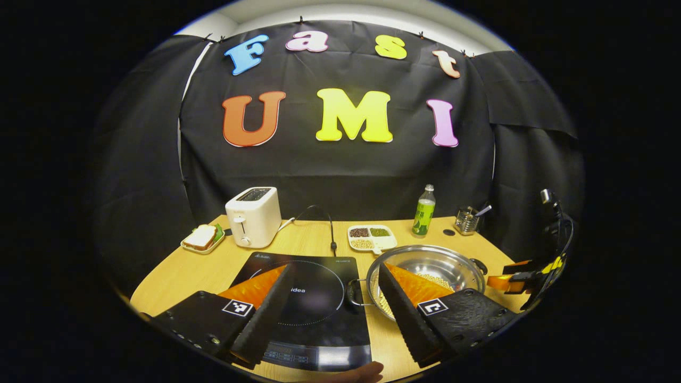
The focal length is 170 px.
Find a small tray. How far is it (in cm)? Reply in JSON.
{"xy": [384, 242], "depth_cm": 48.8}
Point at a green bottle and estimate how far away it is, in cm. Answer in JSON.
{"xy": [426, 200], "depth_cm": 49.2}
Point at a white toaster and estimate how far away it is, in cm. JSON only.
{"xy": [254, 213], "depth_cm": 41.7}
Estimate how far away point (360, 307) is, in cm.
22.6
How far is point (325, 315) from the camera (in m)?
0.200
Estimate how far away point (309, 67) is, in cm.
58.2
